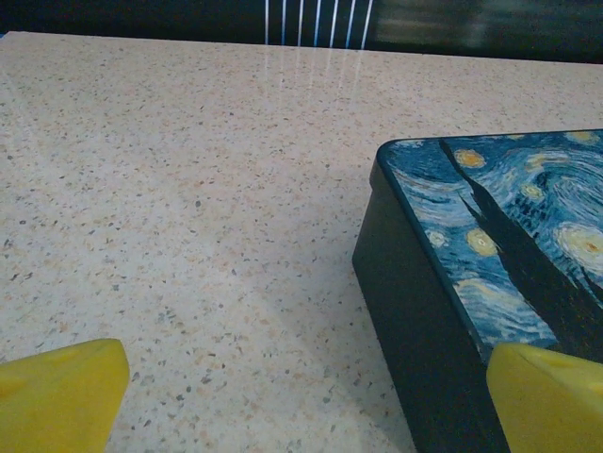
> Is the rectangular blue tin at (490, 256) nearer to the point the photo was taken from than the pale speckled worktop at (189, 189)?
yes
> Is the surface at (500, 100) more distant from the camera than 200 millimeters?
yes
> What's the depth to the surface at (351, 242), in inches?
8.7 inches
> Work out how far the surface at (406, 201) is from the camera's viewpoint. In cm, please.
13.6 centimeters
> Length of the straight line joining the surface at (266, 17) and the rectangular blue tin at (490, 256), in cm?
38.1 centimeters
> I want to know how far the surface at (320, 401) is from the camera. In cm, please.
15.9 centimeters
